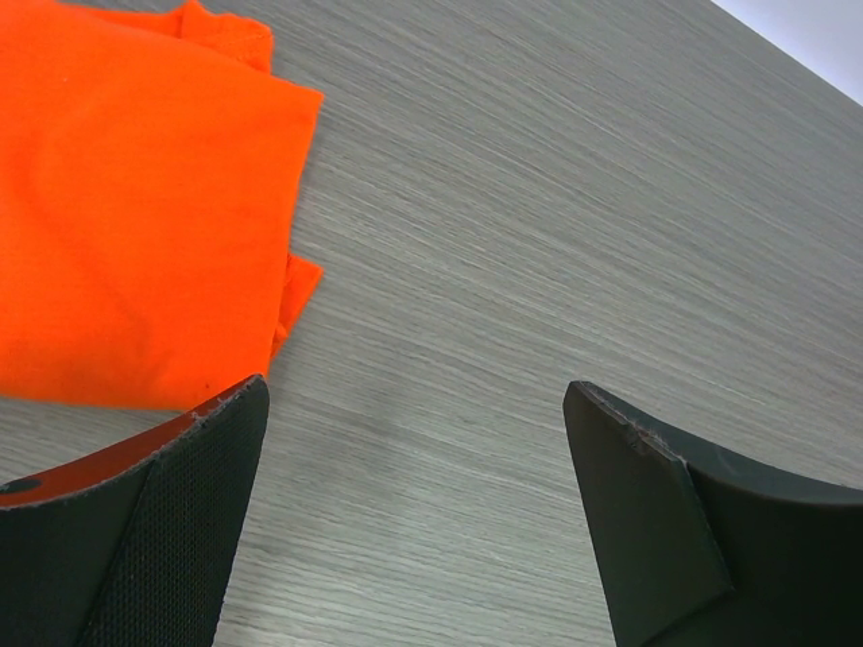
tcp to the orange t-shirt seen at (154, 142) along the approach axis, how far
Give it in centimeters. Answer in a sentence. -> Moving straight along its axis, the tool tip reaches the level of the orange t-shirt after 13.2 cm.
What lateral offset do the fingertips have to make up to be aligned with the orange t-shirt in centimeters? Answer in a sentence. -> Lining my fingers up with the orange t-shirt takes a sideways move of 12.0 cm left.
